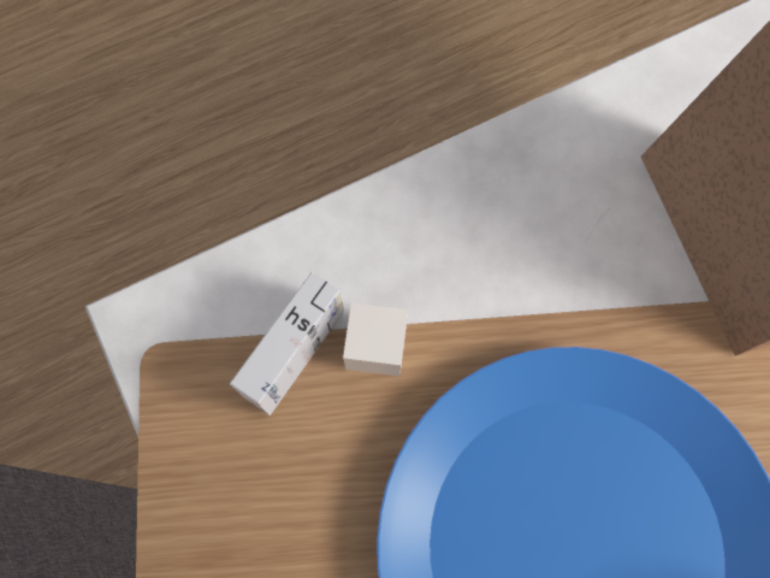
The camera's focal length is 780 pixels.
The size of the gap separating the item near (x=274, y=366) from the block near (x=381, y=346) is 8 millimeters.
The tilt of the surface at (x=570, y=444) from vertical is 90°.
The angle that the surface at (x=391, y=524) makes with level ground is 33°.
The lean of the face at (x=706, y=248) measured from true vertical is 11°.
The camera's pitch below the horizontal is 72°.
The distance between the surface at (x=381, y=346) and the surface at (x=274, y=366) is 67 millimeters.
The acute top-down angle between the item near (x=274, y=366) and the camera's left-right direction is 56°.
